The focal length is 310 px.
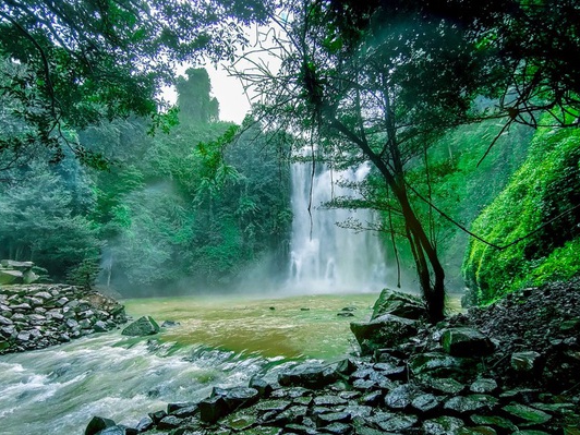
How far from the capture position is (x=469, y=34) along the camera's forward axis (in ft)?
8.22

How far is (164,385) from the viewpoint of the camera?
448 cm

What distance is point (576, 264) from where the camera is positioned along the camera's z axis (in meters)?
5.21

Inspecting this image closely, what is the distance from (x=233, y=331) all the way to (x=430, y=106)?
6.41 metres

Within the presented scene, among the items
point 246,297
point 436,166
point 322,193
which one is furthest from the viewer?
point 322,193

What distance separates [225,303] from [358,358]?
1118 cm

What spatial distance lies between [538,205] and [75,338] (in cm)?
1120

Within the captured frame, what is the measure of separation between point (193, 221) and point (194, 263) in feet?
10.5

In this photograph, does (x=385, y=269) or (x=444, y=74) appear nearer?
(x=444, y=74)

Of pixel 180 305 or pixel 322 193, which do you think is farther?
pixel 322 193

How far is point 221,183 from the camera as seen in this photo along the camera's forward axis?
3.85 meters

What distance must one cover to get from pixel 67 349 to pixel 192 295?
43.9 feet

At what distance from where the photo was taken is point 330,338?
6.35m

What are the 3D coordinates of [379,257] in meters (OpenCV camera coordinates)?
(6.05, 2.74, 21.20)

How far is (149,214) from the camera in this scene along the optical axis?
2049cm

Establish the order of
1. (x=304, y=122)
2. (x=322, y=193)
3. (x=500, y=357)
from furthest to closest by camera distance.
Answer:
(x=322, y=193) → (x=304, y=122) → (x=500, y=357)

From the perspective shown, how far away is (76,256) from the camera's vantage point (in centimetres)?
1469

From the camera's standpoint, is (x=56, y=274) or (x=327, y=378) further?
(x=56, y=274)

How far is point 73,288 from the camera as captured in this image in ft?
33.7

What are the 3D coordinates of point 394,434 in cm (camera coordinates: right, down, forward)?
(69, 145, 210)

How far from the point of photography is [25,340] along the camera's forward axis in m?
6.90

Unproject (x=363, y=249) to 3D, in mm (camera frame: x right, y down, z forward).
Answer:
(5069, 2205, 21703)

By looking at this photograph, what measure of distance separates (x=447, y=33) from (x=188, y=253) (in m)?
20.8
